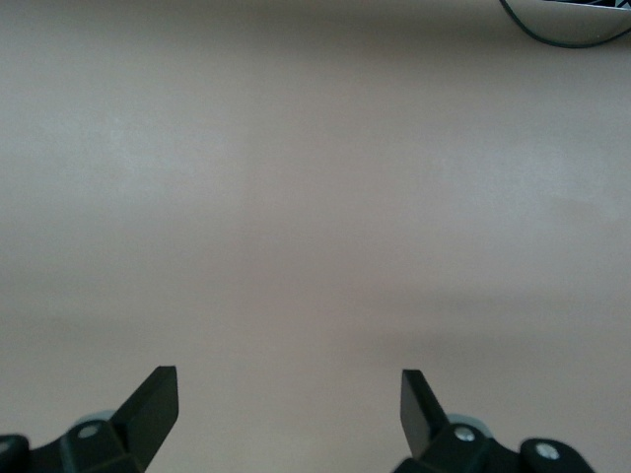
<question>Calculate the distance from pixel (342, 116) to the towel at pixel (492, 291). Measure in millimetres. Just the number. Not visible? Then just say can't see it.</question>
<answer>can't see it</answer>
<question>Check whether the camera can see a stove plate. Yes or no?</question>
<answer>No</answer>
<question>Estimate depth: the table at pixel (290, 404). Measure in millimetres. Just the number. Not visible? Then just say can't see it.</question>
<answer>591</answer>
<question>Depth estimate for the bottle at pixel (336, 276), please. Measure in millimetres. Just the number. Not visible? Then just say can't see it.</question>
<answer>can't see it</answer>
